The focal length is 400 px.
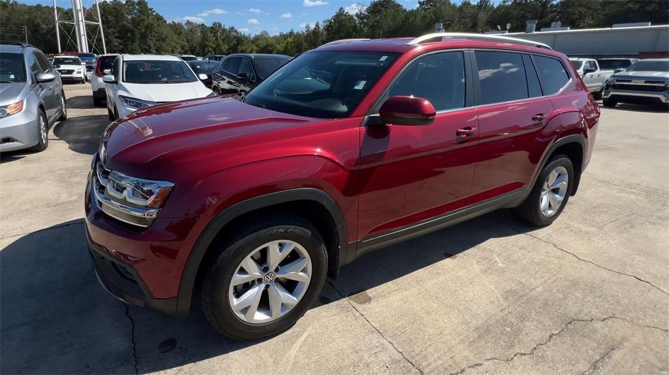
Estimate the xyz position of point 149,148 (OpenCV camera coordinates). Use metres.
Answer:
(-1.02, -0.22, 2.23)

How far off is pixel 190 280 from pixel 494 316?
2.06m

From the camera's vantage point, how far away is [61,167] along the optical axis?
5.77 metres

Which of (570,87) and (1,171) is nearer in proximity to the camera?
(570,87)

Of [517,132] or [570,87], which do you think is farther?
[570,87]

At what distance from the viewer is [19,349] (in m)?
2.38

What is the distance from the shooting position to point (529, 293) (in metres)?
3.14

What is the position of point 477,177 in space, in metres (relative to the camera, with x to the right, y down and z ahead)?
(1.17, -0.08, 3.30)

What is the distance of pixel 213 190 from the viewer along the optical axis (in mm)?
2057

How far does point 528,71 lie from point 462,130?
130 cm

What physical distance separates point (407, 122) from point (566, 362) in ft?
5.76

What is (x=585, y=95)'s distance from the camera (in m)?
4.30

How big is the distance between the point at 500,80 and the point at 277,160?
7.47 feet

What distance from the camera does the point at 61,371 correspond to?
88.5 inches

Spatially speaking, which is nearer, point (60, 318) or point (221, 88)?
point (60, 318)

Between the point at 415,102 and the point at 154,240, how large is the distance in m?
1.67

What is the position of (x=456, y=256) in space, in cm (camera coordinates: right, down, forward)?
(111, 63, 367)

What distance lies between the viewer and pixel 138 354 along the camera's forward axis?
7.86 ft

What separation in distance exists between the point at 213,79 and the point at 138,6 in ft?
224

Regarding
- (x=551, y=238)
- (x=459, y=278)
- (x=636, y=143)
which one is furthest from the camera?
(x=636, y=143)

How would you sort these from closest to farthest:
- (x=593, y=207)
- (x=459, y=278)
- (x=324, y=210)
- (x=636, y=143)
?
1. (x=324, y=210)
2. (x=459, y=278)
3. (x=593, y=207)
4. (x=636, y=143)

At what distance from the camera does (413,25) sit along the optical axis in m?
52.9

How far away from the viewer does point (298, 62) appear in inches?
143
